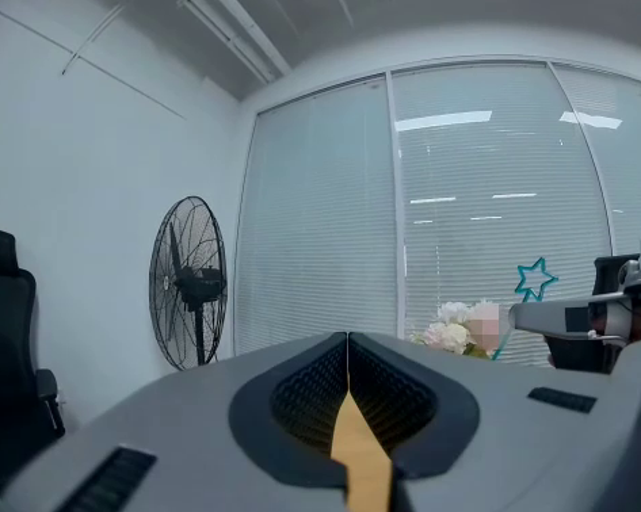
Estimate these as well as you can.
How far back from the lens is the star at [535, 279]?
About 62.3 centimeters
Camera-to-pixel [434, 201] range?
About 86.8 centimeters
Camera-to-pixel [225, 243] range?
About 146.7 centimeters
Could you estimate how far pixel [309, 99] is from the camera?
About 127.2 centimeters
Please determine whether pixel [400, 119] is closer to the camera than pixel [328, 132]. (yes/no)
Yes
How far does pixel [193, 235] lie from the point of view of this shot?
About 98.2 centimeters
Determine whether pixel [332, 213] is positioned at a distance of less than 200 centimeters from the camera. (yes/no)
Yes
